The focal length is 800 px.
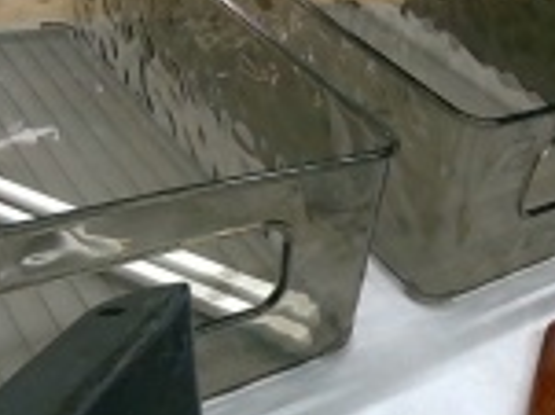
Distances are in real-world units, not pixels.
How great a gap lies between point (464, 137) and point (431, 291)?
65mm

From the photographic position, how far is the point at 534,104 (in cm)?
41.8

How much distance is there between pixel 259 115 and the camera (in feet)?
0.934

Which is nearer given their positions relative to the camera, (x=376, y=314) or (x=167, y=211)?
(x=167, y=211)

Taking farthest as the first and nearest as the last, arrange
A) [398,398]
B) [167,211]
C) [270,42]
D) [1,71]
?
1. [1,71]
2. [270,42]
3. [398,398]
4. [167,211]

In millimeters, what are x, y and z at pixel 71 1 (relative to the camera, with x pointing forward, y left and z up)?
(425, 96, 99)

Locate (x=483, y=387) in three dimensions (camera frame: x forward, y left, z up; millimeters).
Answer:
(250, -67, -59)

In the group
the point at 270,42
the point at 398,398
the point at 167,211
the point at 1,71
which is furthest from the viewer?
the point at 1,71

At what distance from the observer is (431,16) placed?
1.601 ft

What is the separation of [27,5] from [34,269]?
0.276 meters

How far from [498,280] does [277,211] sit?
12.7 centimetres

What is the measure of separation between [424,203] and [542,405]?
7.7cm

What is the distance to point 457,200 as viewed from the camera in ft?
0.839

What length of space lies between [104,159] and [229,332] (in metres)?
0.135

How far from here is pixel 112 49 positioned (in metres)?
0.393

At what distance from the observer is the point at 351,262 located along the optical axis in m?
0.235

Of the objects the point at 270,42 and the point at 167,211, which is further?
the point at 270,42

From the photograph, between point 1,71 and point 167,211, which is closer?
point 167,211

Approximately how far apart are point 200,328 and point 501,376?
0.337ft

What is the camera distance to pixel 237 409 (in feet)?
0.774

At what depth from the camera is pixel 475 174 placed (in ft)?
0.818

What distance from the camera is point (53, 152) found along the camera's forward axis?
33.7 cm

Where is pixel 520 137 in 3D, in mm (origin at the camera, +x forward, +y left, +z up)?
(249, -78, 23)
